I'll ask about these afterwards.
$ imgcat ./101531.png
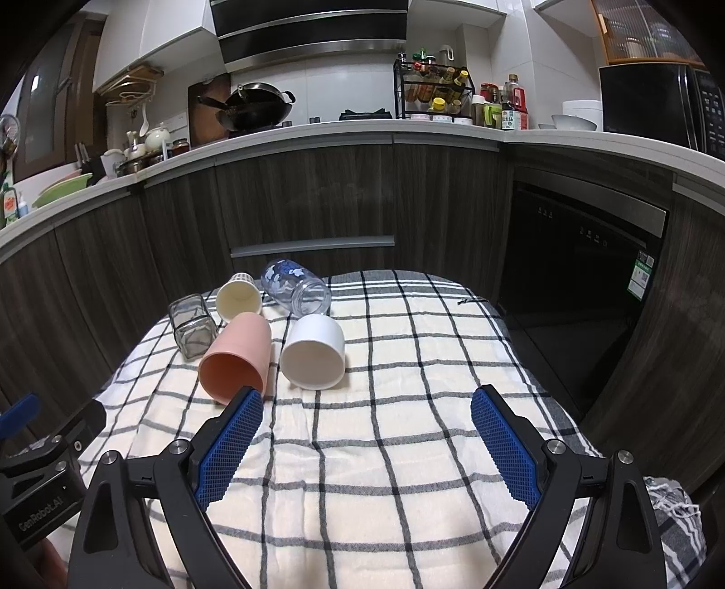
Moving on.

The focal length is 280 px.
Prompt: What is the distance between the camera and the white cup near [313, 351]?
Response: 26.6cm

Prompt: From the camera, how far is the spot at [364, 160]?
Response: 76.2cm

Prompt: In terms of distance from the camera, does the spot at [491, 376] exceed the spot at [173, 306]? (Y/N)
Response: N

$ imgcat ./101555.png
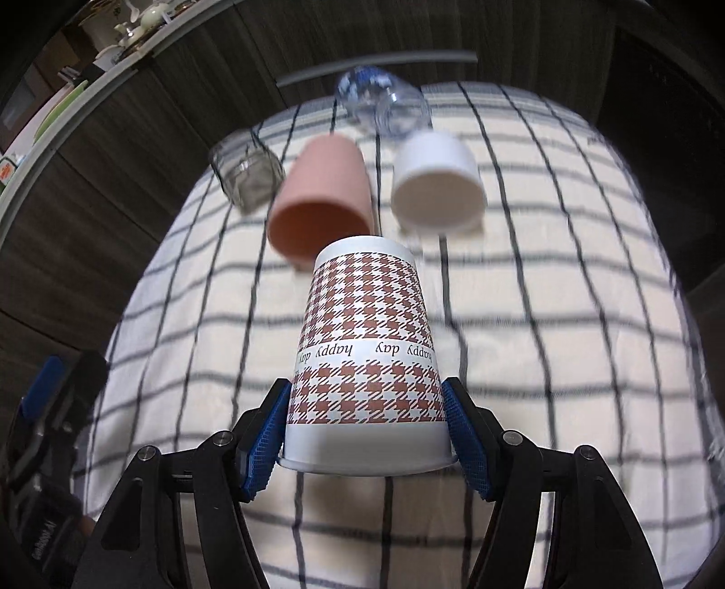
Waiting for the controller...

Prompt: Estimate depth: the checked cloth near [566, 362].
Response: 14.9cm

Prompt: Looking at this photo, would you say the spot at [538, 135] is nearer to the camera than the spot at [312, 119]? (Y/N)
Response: Y

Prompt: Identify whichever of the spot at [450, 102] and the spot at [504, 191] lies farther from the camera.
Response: the spot at [450, 102]

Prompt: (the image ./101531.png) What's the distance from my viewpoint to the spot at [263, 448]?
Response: 22.1cm

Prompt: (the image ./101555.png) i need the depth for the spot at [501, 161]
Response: 22.1cm

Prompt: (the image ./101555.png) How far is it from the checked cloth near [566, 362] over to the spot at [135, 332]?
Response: 41.7cm

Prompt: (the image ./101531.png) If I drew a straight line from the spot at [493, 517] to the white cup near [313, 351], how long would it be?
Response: 22.1cm

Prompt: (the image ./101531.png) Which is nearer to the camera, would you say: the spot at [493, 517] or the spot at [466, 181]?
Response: the spot at [493, 517]

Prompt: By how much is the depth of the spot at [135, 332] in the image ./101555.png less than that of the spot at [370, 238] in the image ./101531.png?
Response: 65.3cm

